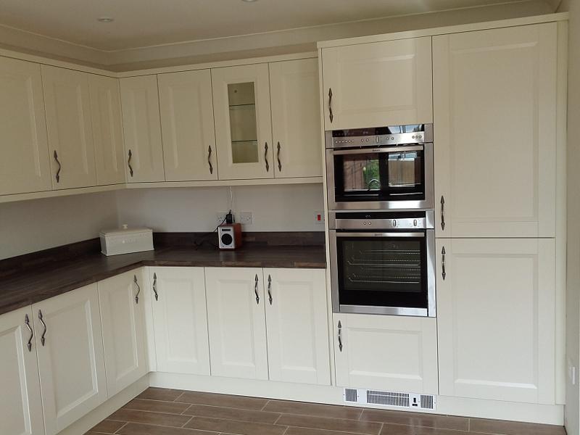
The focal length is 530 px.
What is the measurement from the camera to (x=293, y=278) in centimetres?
332

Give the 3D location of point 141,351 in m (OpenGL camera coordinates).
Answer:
(-1.01, -0.91, -3.62)

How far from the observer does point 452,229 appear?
2971mm

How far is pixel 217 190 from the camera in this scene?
4.09 metres

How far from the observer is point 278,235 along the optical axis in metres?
3.94

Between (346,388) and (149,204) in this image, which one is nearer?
(346,388)

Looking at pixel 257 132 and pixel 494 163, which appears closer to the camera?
pixel 494 163

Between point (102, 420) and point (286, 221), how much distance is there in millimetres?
1785

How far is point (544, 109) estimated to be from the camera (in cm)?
278

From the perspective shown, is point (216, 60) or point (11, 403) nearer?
point (11, 403)

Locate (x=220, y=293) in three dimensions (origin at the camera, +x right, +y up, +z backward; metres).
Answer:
(-0.46, -0.49, -3.48)

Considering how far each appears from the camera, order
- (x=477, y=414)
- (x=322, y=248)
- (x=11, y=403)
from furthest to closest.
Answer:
(x=322, y=248) > (x=477, y=414) > (x=11, y=403)

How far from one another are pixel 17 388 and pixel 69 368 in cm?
35

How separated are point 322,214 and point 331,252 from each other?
0.66 meters

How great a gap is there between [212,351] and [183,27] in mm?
2141

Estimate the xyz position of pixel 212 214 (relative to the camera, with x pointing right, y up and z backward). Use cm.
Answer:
(-60, 3, -412)

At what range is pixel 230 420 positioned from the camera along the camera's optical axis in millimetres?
3240

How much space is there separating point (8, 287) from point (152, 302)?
3.09 feet

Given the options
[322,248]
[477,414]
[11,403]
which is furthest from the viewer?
[322,248]

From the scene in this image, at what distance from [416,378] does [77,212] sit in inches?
104

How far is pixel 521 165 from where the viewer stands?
2.84m

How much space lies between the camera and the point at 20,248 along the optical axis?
11.4ft

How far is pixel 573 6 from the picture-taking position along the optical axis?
2.60 m
